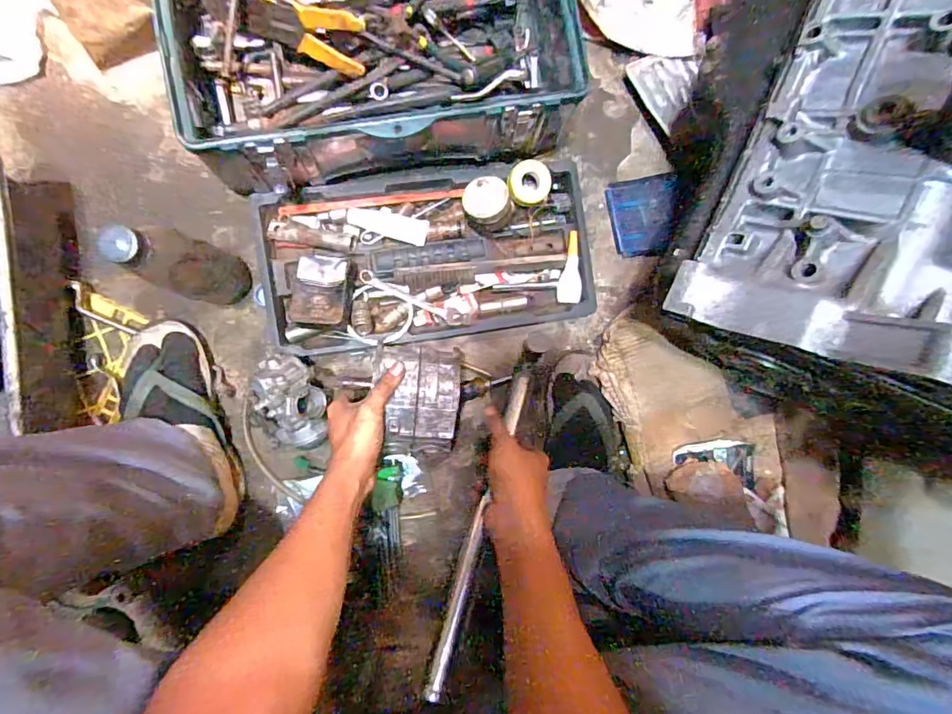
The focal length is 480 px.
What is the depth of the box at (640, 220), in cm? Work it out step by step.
Edge pixels: (640, 178), (640, 256)
True size ≈ 11.1 cm
Size in pixels = 256 − 178 = 78 px
Distance = focal length × true size ÷ size in pixels = 480 × 11.1 ÷ 78 = 68.3 cm
